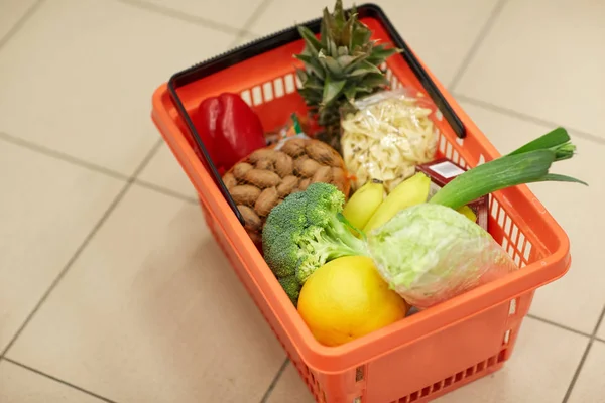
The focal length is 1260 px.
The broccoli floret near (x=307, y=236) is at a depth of 1466 mm.
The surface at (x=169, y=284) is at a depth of 1731 mm.
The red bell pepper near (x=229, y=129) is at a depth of 1632 mm.
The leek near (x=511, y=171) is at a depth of 1390 mm.
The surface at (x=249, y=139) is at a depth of 1653 mm.
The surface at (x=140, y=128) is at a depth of 1933 mm.
